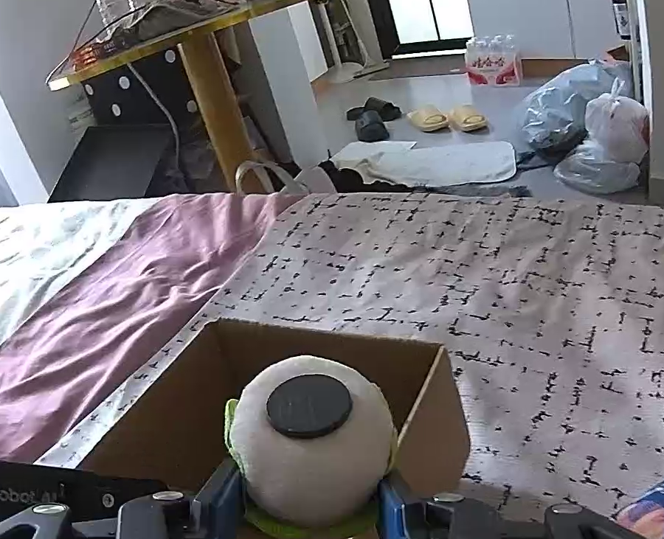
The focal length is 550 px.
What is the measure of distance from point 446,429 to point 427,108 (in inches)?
80.03

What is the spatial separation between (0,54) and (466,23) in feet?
8.043

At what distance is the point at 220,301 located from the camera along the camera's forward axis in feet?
1.822

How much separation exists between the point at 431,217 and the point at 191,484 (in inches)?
14.50

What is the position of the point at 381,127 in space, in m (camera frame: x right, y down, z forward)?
(0.190, -0.550, 2.082)

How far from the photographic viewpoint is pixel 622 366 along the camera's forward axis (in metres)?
0.343

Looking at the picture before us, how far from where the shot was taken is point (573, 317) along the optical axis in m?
0.400

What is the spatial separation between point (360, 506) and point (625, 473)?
0.774 ft

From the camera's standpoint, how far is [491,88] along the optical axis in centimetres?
234.7

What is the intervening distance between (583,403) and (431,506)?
279mm

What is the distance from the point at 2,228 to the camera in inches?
39.90

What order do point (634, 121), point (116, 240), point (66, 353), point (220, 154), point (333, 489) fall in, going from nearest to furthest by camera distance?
point (333, 489) < point (66, 353) < point (116, 240) < point (220, 154) < point (634, 121)

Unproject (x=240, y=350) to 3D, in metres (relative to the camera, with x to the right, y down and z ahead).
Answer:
(-0.056, 0.049, 0.331)

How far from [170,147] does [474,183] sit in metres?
0.863

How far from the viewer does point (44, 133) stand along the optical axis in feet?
4.857

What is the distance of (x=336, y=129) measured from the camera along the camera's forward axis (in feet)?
7.579

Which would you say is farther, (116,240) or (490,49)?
(490,49)

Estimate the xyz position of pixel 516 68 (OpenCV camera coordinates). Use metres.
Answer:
(0.834, -0.927, 2.291)

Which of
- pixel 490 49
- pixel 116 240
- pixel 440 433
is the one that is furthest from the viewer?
pixel 490 49

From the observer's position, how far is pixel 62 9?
4.698 ft

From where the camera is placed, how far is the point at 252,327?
0.317m

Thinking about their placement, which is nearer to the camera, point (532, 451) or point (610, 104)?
point (532, 451)

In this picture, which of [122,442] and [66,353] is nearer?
[122,442]
